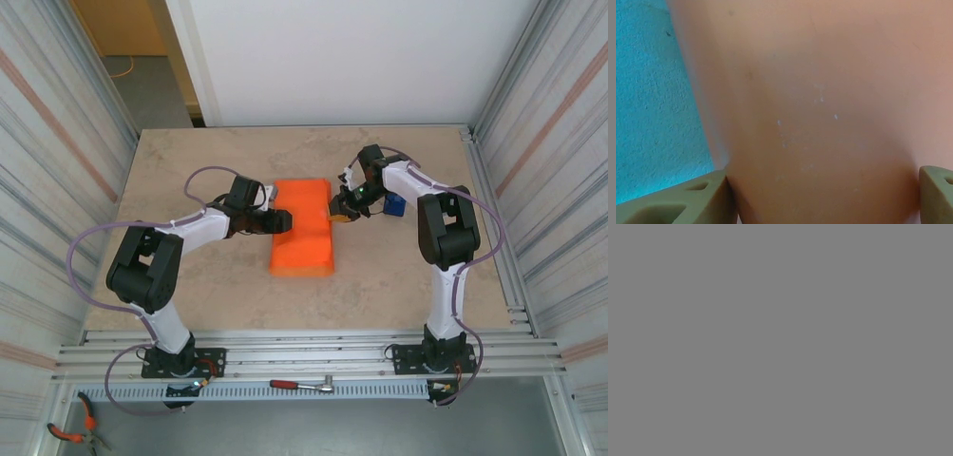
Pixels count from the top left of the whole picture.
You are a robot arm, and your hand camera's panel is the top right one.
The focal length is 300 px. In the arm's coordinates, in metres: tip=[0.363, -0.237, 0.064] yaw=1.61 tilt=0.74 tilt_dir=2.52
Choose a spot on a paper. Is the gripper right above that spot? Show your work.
Paper: at (848, 45)
Going straight down, the gripper lands at: (824, 182)
Offset right in the image ≈ -0.002 m
Offset up in the image ≈ 0.040 m
Image right, in the arm's axes = (cos(yaw), sin(yaw)) = (cos(1.61), sin(1.61)) = (-0.039, 0.999)
Image up, in the arm's axes = (-sin(yaw), cos(yaw)) = (-0.999, -0.039)
Move = offset right × image right + offset up × image up = -0.002 × (-0.039, 0.999) + 0.040 × (-0.999, -0.039) = (-0.040, -0.004) m
Target = tip + move = (0.363, -0.237) + (-0.040, -0.004) = (0.323, -0.241) m
Length of the move = √((-0.040)² + (-0.004)²) = 0.040 m
Lined up (within 0.02 m)? 0.040 ≥ 0.02, so no
